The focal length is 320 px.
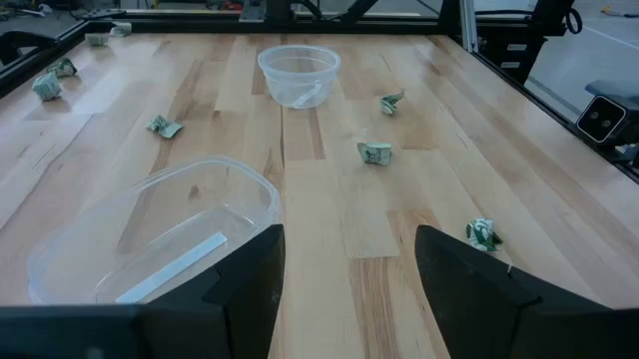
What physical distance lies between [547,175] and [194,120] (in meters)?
0.399

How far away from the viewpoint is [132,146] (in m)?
0.343

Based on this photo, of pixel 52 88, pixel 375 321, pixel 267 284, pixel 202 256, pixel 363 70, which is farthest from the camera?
pixel 363 70

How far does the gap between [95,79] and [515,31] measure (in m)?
0.803

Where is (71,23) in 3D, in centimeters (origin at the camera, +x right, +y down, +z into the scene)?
(-46.8, -29.8, 59.6)

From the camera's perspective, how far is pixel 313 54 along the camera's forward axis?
0.482 m

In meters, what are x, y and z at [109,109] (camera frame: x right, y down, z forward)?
(-0.266, -0.092, 0.401)

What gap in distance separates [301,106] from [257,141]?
91mm

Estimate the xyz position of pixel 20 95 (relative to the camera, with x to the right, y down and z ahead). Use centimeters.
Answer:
(-39.4, -11.4, 41.8)

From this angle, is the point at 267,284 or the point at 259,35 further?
the point at 259,35

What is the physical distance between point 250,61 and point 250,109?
0.548 ft

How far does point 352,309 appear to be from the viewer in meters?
0.214

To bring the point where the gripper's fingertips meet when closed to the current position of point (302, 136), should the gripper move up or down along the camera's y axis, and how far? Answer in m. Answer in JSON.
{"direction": "up", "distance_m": 0.073}

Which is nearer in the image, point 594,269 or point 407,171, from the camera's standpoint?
point 594,269

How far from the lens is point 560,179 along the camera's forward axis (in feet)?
1.082

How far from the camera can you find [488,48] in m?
0.711

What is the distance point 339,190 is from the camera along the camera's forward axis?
0.303 meters

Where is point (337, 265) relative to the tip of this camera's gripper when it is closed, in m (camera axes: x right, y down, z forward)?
(0.001, 0.042, 0.130)

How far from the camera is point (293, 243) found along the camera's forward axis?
0.253m

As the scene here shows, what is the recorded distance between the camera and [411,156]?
35.1 centimetres

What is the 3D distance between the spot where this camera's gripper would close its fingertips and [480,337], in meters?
0.048

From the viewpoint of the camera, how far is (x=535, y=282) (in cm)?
6.7

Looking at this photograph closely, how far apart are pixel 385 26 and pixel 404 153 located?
17.09 inches

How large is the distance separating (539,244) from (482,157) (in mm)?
121

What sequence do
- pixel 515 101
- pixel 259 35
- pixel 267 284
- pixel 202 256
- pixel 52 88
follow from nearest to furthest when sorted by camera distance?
pixel 267 284 < pixel 202 256 < pixel 52 88 < pixel 515 101 < pixel 259 35

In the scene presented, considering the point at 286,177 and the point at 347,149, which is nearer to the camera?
the point at 286,177

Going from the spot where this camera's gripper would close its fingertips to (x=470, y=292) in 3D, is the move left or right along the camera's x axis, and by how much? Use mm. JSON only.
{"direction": "right", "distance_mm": 24}
